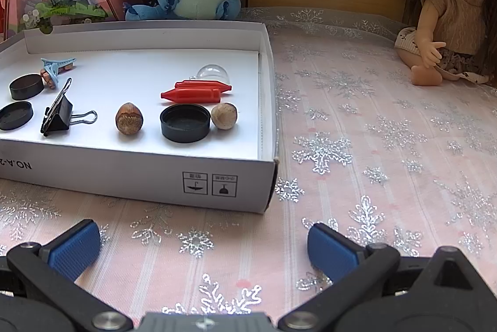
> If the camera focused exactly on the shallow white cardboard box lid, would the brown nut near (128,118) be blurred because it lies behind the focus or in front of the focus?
in front of the focus
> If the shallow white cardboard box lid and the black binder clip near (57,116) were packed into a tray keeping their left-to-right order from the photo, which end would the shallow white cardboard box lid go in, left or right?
right
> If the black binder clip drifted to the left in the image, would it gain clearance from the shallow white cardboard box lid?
yes
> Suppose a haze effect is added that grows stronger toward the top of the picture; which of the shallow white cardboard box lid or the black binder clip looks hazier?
the shallow white cardboard box lid
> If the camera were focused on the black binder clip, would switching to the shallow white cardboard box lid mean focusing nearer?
no
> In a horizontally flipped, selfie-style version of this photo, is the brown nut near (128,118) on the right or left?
right
